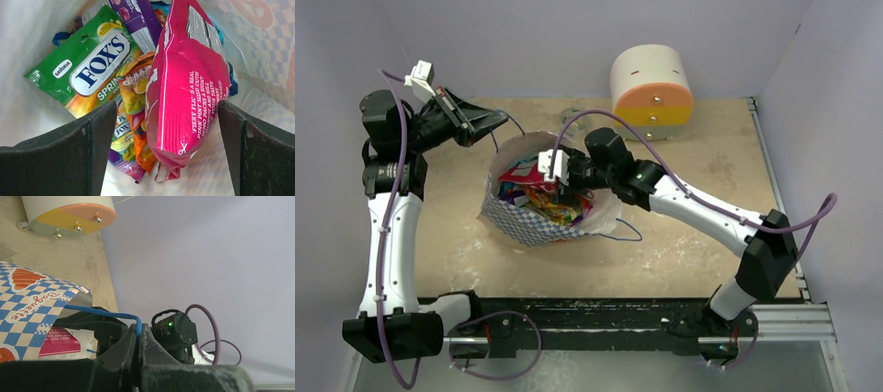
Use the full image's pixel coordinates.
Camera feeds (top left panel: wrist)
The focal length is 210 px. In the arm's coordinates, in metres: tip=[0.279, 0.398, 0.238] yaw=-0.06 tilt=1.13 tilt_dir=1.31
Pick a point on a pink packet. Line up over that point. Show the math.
Pink packet: pixel (188, 84)
Going straight down, the gripper lands at: (166, 104)
Error right in the image ≈ 0.010 m
Error up in the image ≈ 0.013 m
Image right, in the arm's axes = (cos(yaw), sin(yaw)) = (cos(-0.06), sin(-0.06)) = (0.998, -0.060)
Image up, in the arm's axes = (-sin(yaw), cos(yaw)) = (0.060, 0.998)
Move = error right · image right + error up · image up = 0.010 · (0.998, -0.060) + 0.013 · (0.060, 0.998) = (0.011, 0.012) m
Target = tip + move = (0.279, 0.398) + (0.011, 0.012) = (0.290, 0.410) m
Distance to move = √(0.011² + 0.012²) = 0.016 m
Lined up already (within 0.02 m)? 0.016 < 0.02, so yes
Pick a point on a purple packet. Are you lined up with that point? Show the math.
Purple packet: pixel (135, 6)
Going straight down, the gripper lands at: (166, 104)
Error right in the image ≈ -0.010 m
Error up in the image ≈ 0.116 m
Image right, in the arm's axes = (cos(yaw), sin(yaw)) = (cos(-0.06), sin(-0.06)) = (0.998, -0.060)
Image up, in the arm's axes = (-sin(yaw), cos(yaw)) = (0.060, 0.998)
Move = error right · image right + error up · image up = -0.010 · (0.998, -0.060) + 0.116 · (0.060, 0.998) = (-0.003, 0.116) m
Target = tip + move = (0.279, 0.398) + (-0.003, 0.116) = (0.276, 0.514) m
Distance to move = √((-0.003)² + 0.116²) = 0.116 m
Lined up (within 0.02 m)? 0.116 ≥ 0.02, so no
